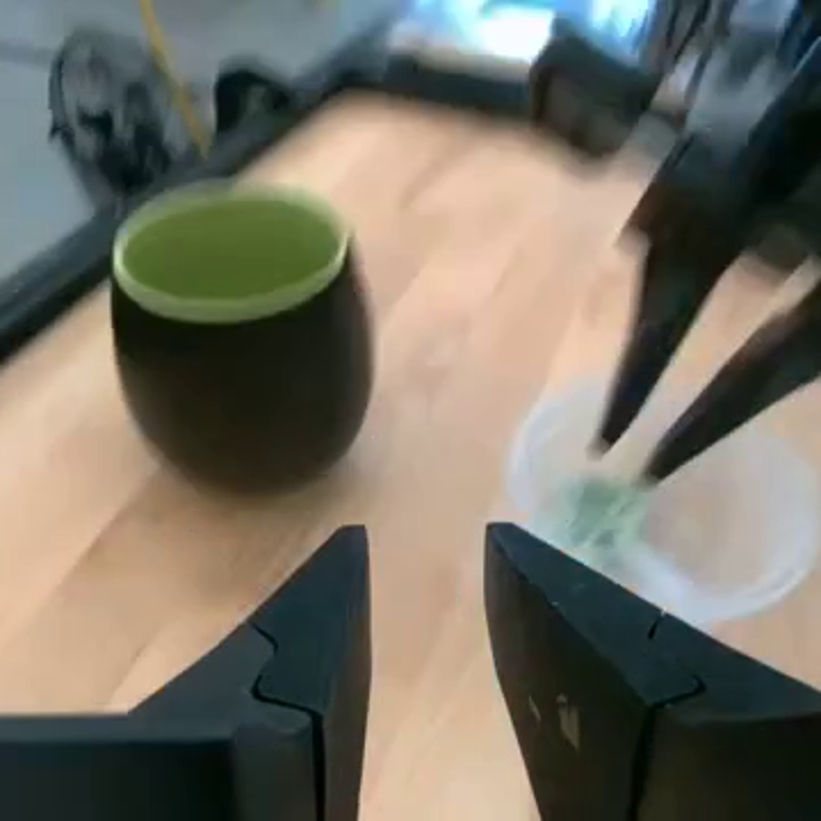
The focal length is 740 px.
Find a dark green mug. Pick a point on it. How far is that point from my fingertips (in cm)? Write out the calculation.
Where the fingertips would meet: at (421, 546), depth: about 11.0 cm
Dark green mug: at (245, 331), depth: about 24.5 cm
Ahead = object depth - fingertip depth = 24.5 - 11.0 = 13.5 cm
Right of the fingertips: about -4.6 cm
Down from the fingertips: about -4.7 cm
Distance = sqrt(ahead^2 + right^2 + down^2) = sqrt(13.5^2 + (-4.6)^2 + (-4.7)^2) = 15.0 cm
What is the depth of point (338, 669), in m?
0.066
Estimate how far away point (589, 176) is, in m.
0.547
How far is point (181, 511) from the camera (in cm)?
31.3
